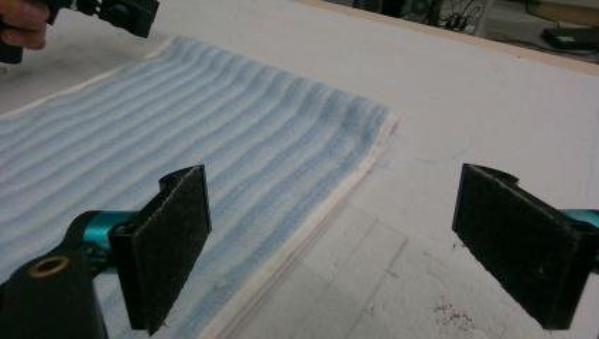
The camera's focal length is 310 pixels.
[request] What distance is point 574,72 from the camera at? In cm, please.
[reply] 28.8 cm.
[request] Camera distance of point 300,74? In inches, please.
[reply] About 11.6 in.
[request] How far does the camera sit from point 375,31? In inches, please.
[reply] 14.1 in from the camera.
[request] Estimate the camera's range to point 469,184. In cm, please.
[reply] Estimated at 9.2 cm.
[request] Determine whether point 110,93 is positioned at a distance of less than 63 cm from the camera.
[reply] yep
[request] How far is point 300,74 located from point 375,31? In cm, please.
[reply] Somewhere around 13.0 cm.
